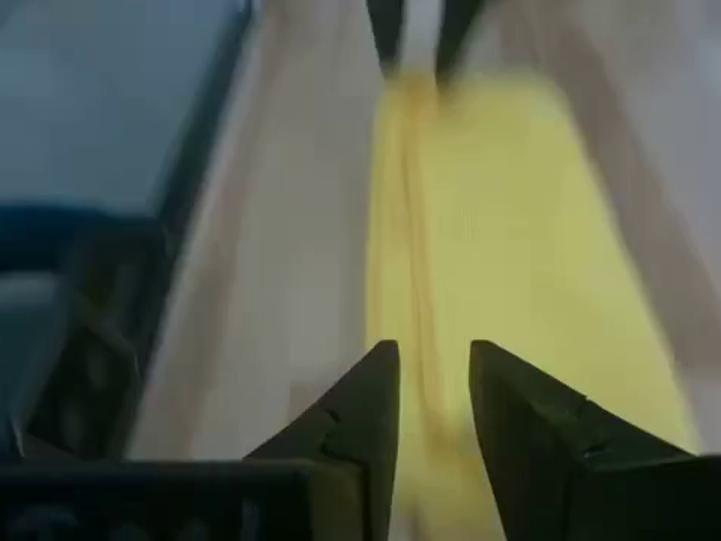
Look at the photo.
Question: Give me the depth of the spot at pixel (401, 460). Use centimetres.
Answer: 16

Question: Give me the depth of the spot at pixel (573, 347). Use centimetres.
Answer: 16

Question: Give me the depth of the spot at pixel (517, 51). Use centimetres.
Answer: 31

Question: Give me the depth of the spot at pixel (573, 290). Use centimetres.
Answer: 17

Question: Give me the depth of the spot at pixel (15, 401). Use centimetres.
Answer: 13

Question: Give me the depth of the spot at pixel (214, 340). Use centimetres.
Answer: 20

